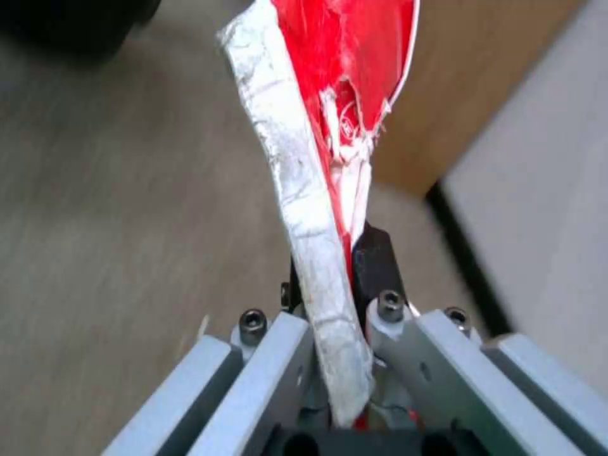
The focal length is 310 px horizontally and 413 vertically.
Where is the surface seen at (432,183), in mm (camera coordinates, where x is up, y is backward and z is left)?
(74, -672, -282)

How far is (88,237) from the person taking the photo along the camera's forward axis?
0.290 m

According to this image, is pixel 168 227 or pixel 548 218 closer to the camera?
pixel 168 227

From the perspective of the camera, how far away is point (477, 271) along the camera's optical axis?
58.3 centimetres

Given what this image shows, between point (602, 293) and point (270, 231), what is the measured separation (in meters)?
0.468

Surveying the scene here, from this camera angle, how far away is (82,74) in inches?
15.01

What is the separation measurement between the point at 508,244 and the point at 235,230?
479 mm

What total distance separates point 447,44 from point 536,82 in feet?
0.635

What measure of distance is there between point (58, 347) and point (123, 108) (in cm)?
23.9

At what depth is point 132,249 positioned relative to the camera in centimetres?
30.5

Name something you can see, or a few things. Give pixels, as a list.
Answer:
- packet (329,139)

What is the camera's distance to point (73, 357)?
0.241 meters

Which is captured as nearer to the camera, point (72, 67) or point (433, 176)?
point (72, 67)

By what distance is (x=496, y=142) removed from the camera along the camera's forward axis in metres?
0.588

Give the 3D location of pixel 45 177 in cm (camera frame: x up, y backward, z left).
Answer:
(3.8, -29.8, 24.9)

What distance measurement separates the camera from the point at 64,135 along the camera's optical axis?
1.079ft

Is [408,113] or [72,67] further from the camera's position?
[408,113]

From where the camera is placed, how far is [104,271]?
0.283 metres
